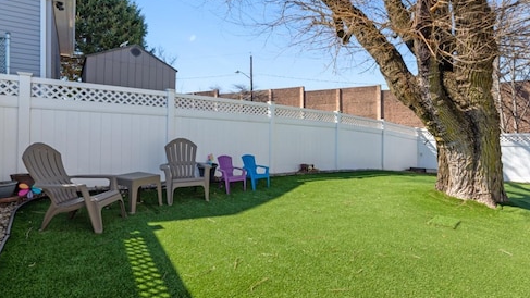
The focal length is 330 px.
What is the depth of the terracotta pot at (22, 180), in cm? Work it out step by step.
Opposite edges: (10, 174), (34, 183)
Actual size ≈ 35.1 cm
Apparent size = sqrt((34 - 10)^2 + (183 - 174)^2) = 26 px
Depth = focal length * actual size / apparent size = 330 * 35.1 / 26 = 445.5 cm
